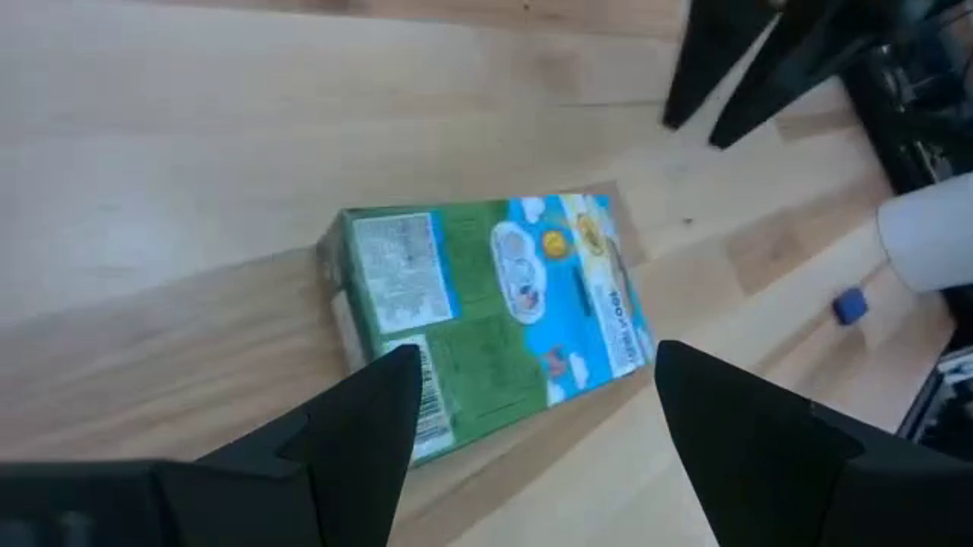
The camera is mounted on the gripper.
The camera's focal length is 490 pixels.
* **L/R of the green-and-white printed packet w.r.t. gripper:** left
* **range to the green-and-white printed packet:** 6 inches
